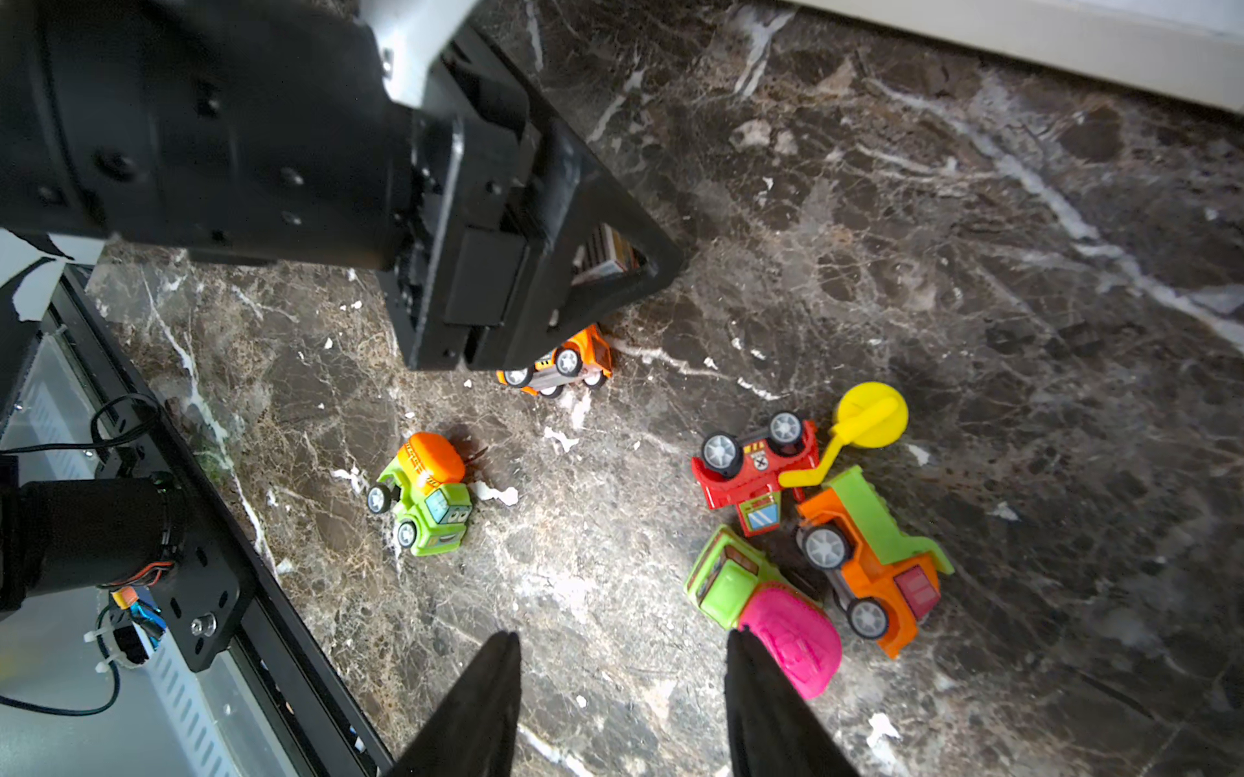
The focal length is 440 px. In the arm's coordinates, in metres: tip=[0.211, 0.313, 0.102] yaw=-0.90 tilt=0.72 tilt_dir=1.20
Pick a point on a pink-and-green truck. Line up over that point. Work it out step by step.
Pink-and-green truck: at (760, 605)
Going straight down, the gripper lands at: (696, 574)
Offset right in the image ≈ 0.024 m
Offset up in the image ≈ -0.004 m
Image right, in the arm's axes = (cos(yaw), sin(yaw)) = (cos(-0.90), sin(-0.90)) = (0.622, -0.783)
Image up, in the arm's axes = (-sin(yaw), cos(yaw)) = (0.783, 0.622)
Move = offset right · image right + offset up · image up = 0.024 · (0.622, -0.783) + (-0.004) · (0.783, 0.622) = (0.012, -0.021) m
New position = tip + move = (0.211, 0.313) + (0.012, -0.021) = (0.223, 0.292) m
Distance to move = √(0.012² + (-0.021)²) = 0.024 m
Lined up before the move (within 0.02 m)? 0.024 ≥ 0.02, so no
